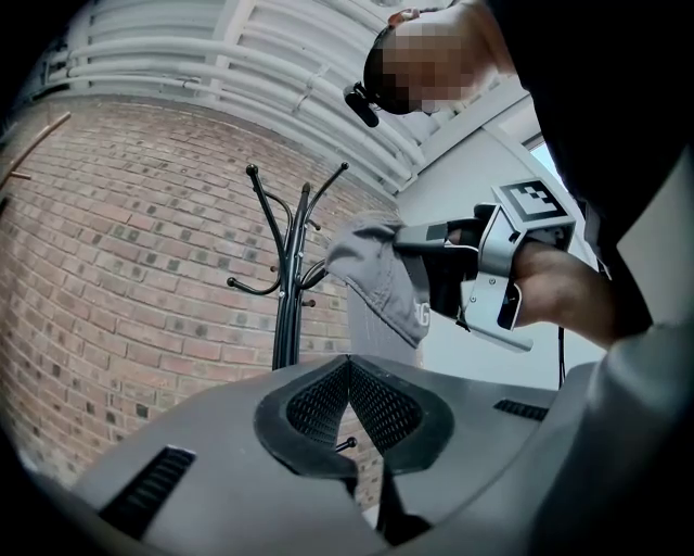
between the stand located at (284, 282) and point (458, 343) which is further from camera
point (458, 343)
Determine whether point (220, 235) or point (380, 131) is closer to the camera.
point (220, 235)
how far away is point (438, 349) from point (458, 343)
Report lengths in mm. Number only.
130
